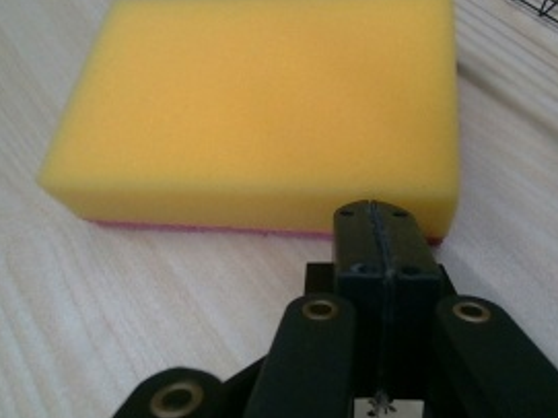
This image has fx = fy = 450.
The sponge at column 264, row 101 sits 4.0 in from the camera.
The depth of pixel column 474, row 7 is 6.1 in.
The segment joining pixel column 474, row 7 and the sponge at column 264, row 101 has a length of 4.1 in.
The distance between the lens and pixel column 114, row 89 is 5.3 in.
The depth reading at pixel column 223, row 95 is 4.1 in.
